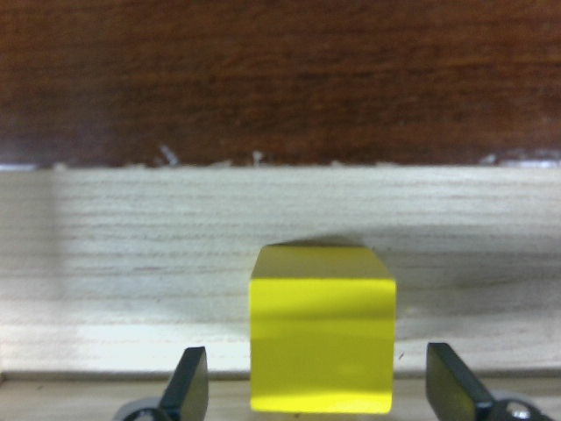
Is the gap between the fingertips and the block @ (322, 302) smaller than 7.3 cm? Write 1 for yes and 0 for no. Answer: 1
